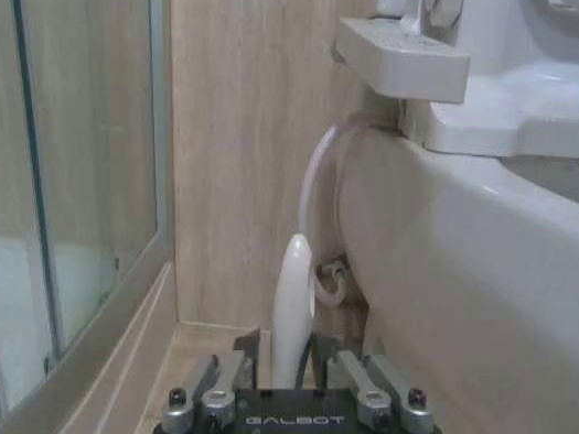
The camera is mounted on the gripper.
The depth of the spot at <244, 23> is 667 mm.
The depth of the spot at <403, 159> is 407 mm.
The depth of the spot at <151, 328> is 683 mm.
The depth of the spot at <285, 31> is 667 mm.
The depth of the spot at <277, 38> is 669 mm.
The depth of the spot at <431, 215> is 340 mm.
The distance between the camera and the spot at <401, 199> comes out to 399 mm.
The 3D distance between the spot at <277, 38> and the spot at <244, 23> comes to 64 mm.
